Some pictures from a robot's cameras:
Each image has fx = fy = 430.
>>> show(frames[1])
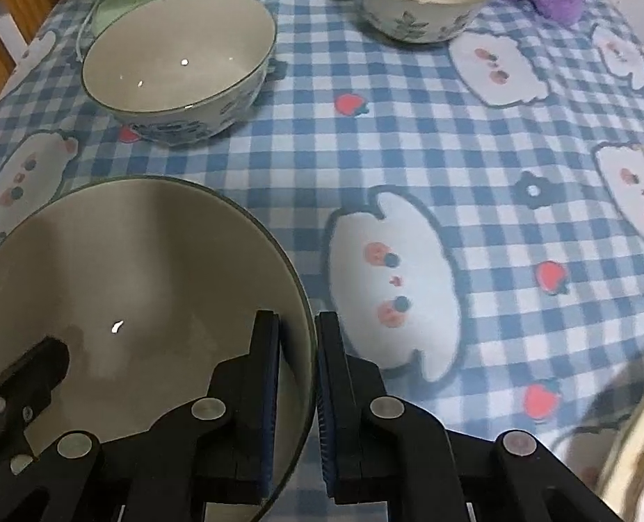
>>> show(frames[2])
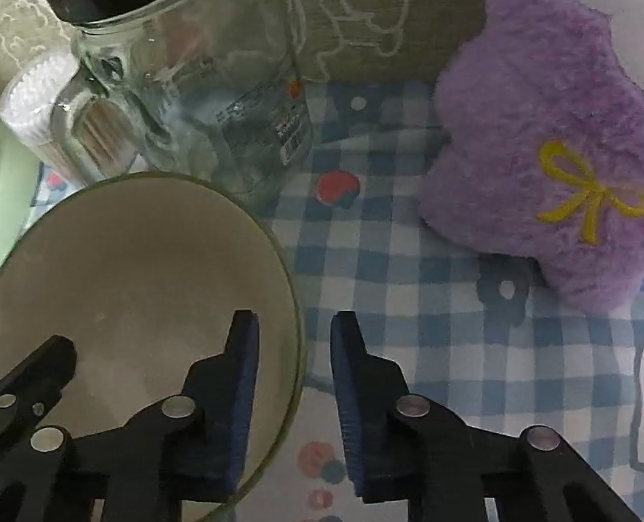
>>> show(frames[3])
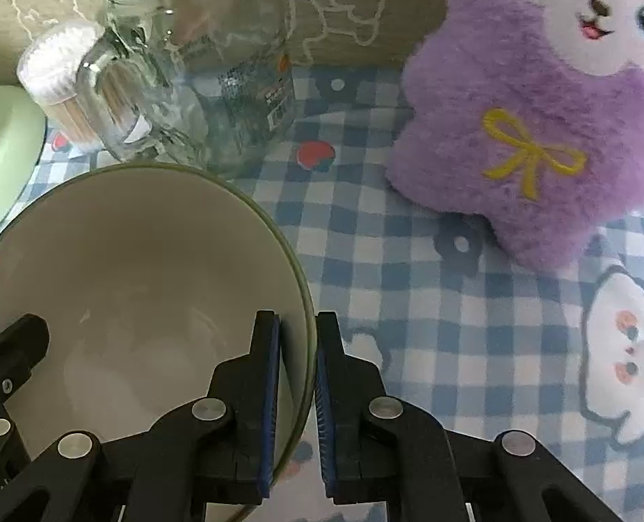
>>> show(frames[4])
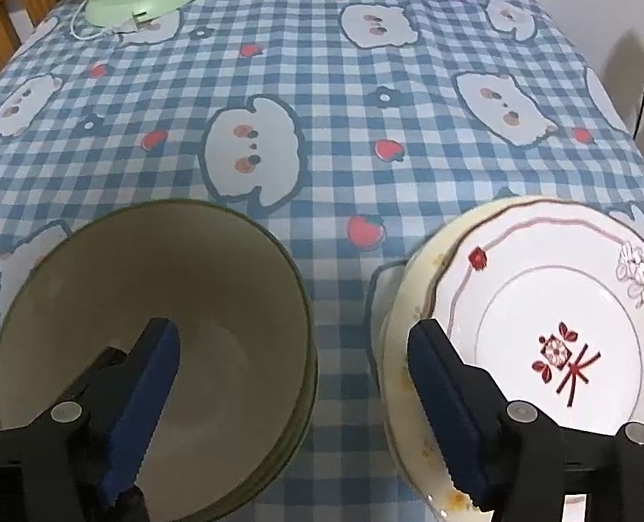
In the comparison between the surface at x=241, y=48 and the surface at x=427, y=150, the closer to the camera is the surface at x=427, y=150.
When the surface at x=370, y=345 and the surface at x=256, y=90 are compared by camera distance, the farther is the surface at x=256, y=90.
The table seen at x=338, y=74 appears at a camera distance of 359 mm.
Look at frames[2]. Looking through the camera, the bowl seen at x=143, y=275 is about 157 mm away.
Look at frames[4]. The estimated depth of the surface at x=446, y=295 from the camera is 199 mm.
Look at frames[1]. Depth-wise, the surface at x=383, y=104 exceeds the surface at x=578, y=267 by 50 mm.
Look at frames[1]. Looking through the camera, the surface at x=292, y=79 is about 304 mm away.
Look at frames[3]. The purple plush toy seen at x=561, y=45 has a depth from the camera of 120 mm.
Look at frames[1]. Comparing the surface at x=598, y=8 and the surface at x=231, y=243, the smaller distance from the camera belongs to the surface at x=231, y=243.
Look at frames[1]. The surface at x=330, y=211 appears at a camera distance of 258 mm.
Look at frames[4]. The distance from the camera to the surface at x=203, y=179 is 295 mm.
